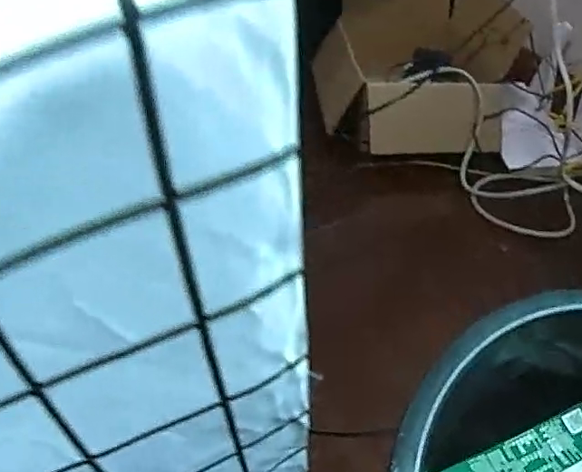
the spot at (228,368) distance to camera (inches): 6
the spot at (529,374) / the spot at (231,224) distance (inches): 10
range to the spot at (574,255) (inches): 24
